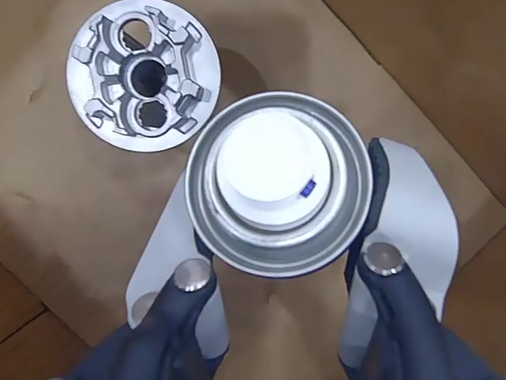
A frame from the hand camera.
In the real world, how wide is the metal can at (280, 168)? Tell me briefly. 4.3 cm or so.
